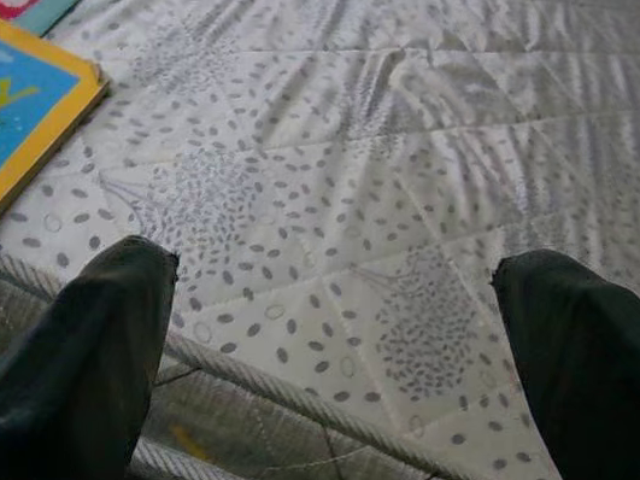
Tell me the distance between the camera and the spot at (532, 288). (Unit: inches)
3.5 in

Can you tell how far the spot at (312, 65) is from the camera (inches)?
15.3 in

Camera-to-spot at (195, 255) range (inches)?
10.3 in

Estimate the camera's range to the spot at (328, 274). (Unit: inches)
11.3 in

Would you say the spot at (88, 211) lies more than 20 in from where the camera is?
no

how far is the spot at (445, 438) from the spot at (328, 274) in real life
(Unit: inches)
4.2 in

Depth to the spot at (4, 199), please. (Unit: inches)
9.1 in

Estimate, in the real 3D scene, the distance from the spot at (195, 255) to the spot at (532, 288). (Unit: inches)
7.9 in

